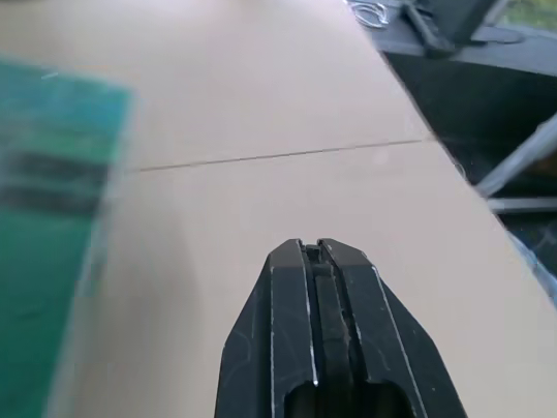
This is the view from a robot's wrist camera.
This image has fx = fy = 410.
Which is farther away in this picture, the spot at (436, 24) or the spot at (381, 300)?
A) the spot at (436, 24)
B) the spot at (381, 300)
=> A
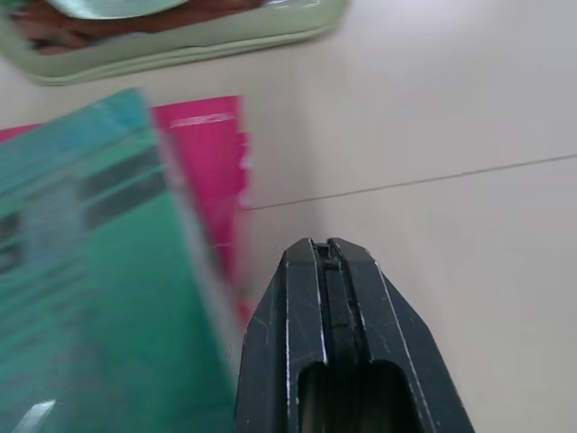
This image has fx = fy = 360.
Which is farther away in this picture, the spot at (448, 305) or the spot at (42, 325)?
A) the spot at (42, 325)
B) the spot at (448, 305)
=> B
